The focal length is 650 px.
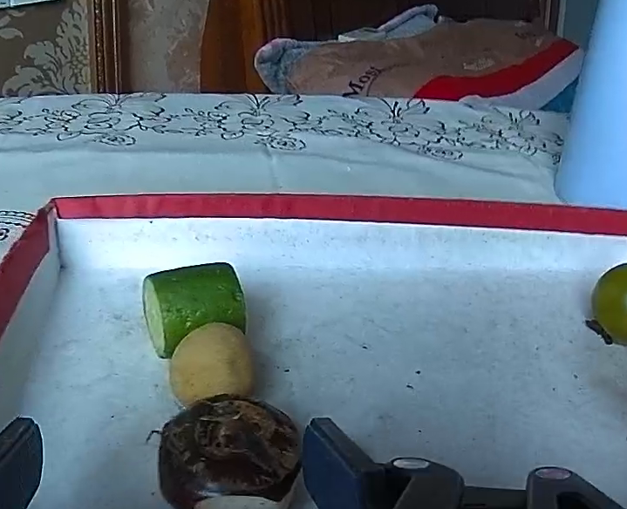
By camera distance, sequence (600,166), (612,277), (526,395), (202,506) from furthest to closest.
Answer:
1. (600,166)
2. (612,277)
3. (526,395)
4. (202,506)

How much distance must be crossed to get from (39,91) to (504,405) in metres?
0.88

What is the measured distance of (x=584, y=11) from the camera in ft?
10.70

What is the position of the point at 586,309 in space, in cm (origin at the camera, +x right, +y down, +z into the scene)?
(13.2, 2.5, 29.4)

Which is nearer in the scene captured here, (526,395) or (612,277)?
(526,395)

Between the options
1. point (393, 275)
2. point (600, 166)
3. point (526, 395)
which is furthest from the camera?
point (600, 166)

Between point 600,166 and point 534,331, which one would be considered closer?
point 534,331

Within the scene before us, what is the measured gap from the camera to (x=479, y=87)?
47.17 inches

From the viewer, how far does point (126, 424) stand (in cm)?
20.1

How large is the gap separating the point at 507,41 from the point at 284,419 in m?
1.60

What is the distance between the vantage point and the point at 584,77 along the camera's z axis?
0.40 m

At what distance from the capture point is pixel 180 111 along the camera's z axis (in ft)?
1.71

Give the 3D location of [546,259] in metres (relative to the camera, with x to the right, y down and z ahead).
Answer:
(0.121, 0.002, 0.321)

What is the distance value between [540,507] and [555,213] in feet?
0.84

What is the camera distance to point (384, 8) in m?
1.44

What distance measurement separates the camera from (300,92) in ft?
3.48

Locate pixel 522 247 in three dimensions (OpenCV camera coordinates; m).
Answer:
(0.106, -0.004, 0.318)

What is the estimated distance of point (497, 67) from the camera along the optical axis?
135.6 cm

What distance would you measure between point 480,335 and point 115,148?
0.905 ft

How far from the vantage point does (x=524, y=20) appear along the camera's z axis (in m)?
2.28

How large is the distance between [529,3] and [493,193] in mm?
2254

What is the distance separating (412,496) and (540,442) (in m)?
0.14
